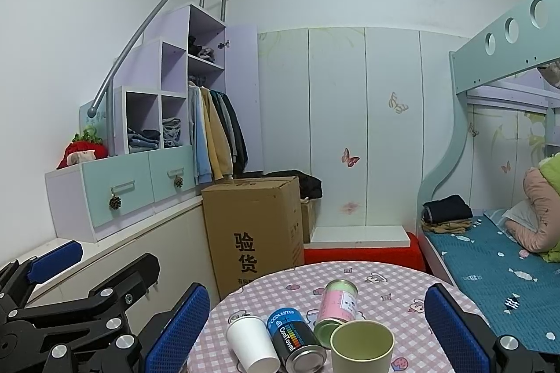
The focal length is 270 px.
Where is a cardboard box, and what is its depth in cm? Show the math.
Pixel: (309, 207)
Opposite edges: (310, 199), (310, 241)
Apparent span = 241 - 199 = 42 px
True span ≈ 26.9 cm
Depth = focal length × true span / apparent span = 270 × 26.9 / 42 = 172.9 cm
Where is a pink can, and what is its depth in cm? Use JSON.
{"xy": [338, 306], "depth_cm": 43.4}
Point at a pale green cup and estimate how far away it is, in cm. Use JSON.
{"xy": [363, 345], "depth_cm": 33.6}
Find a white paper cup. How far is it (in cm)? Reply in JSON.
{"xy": [248, 338], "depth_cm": 37.1}
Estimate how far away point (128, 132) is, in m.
0.911
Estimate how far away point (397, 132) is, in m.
1.752
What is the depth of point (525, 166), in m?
1.632
